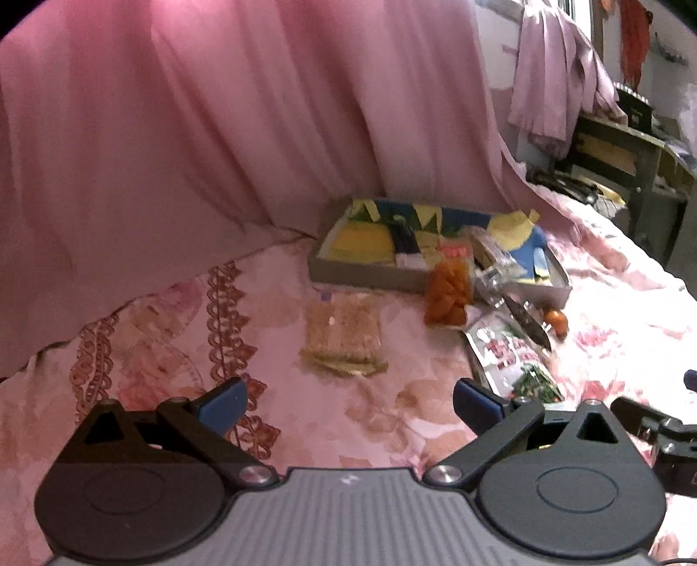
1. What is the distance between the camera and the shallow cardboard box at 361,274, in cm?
41.0 cm
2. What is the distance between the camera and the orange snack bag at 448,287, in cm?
35.8 cm
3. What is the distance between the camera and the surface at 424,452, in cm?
24.2 cm
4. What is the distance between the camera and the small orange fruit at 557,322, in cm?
34.4 cm
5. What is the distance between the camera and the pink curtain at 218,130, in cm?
41.6 cm
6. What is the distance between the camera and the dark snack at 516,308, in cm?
34.9 cm
